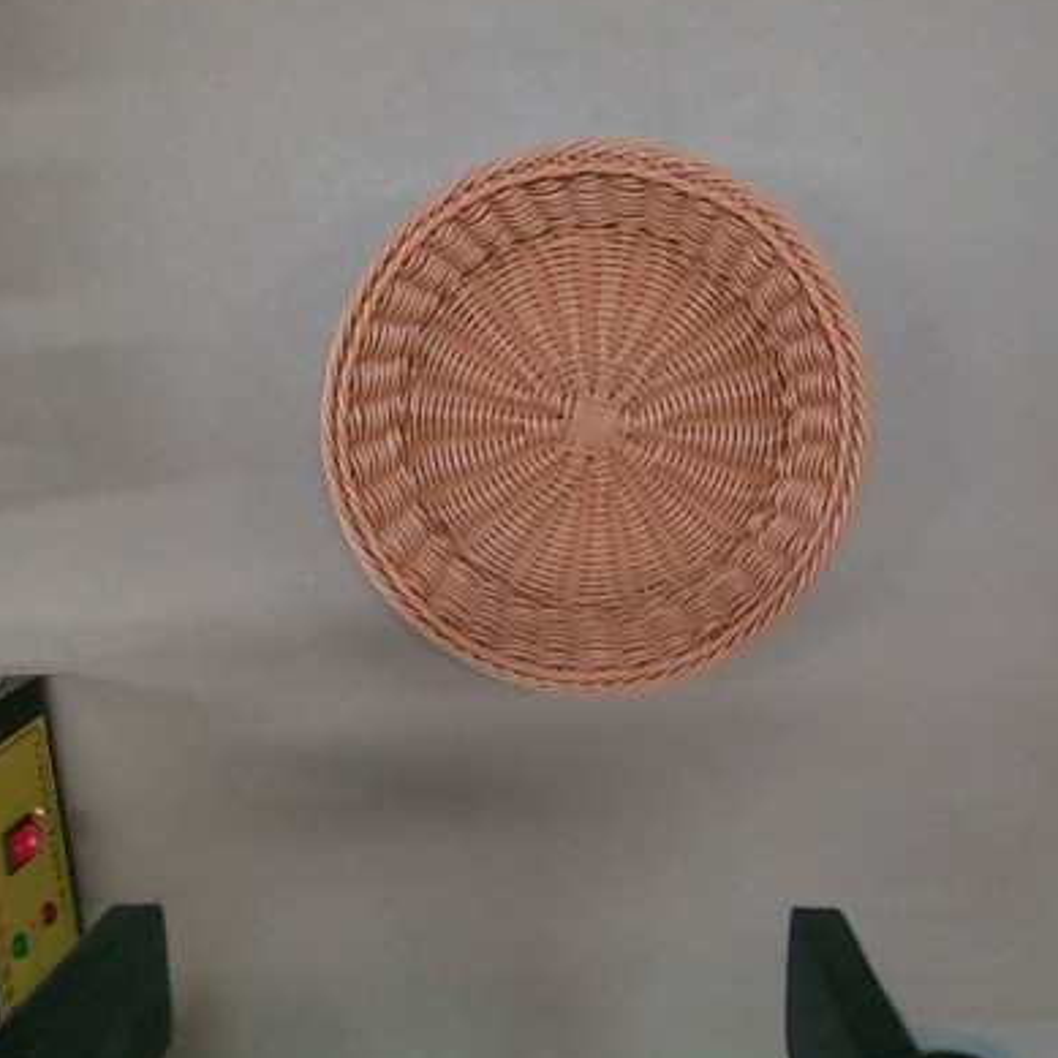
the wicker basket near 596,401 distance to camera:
0.602 m
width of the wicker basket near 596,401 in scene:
0.289 m
